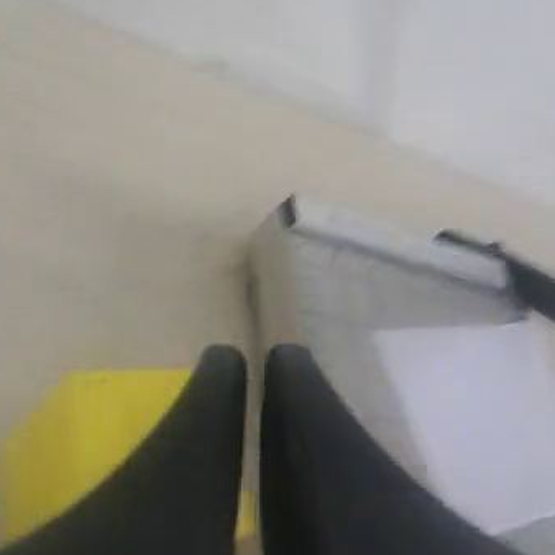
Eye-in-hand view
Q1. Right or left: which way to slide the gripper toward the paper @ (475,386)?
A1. Right!

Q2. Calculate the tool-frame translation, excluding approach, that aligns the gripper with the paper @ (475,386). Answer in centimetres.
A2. Move 10.9 cm to the right and 16.2 cm down.

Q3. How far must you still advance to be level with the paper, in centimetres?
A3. Something like 27.0 cm.

